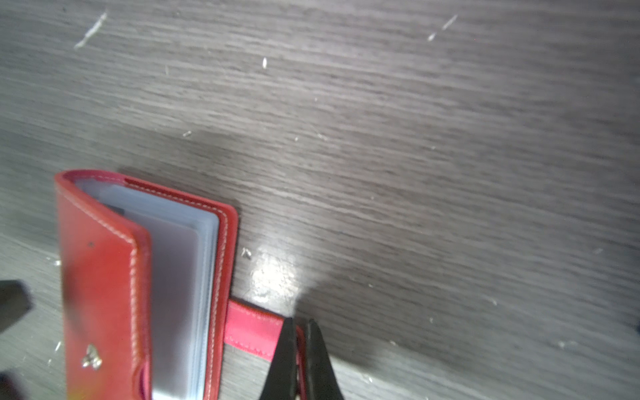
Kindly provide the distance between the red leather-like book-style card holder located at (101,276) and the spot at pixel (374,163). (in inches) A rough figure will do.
About 4 inches.
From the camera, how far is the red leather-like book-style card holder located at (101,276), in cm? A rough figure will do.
About 7 centimetres.
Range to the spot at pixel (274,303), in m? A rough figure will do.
About 0.10 metres.
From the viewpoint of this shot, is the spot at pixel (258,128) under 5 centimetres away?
No.
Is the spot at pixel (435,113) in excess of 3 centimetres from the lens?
Yes.
